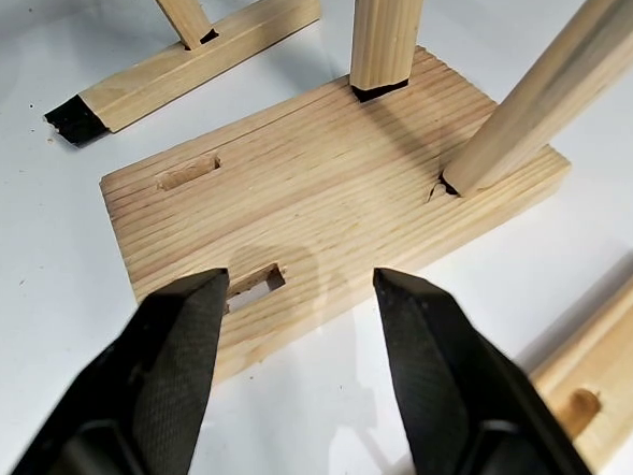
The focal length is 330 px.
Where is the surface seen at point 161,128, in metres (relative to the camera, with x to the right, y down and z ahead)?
(-0.114, -0.080, 0.245)

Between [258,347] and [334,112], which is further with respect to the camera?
[334,112]

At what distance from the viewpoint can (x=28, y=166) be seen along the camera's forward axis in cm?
23.3

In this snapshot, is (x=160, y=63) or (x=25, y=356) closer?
(x=25, y=356)

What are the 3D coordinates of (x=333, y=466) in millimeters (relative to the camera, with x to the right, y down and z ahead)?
(7, 96, 131)

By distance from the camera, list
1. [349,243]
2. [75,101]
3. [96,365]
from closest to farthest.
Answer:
[96,365] → [349,243] → [75,101]

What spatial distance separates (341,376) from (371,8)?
185 mm

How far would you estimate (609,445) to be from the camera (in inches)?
4.34

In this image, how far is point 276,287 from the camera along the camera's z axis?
154 mm

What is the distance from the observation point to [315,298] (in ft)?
0.475

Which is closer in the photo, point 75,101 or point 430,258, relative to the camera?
point 430,258

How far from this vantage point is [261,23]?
0.908 feet

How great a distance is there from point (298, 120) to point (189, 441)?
0.174 m

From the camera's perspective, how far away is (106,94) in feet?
0.791

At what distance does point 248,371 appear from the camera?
0.505 ft

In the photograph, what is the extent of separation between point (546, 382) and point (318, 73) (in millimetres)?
247

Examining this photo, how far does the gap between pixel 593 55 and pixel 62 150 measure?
0.300 metres

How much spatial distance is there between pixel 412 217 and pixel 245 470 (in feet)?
0.444

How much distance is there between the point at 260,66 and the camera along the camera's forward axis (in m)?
0.275

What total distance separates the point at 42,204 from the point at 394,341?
24.3 centimetres

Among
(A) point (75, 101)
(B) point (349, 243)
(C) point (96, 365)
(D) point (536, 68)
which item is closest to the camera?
(C) point (96, 365)

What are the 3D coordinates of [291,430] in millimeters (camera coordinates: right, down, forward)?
(-11, 85, 139)

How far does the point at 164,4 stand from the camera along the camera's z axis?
23.0 centimetres
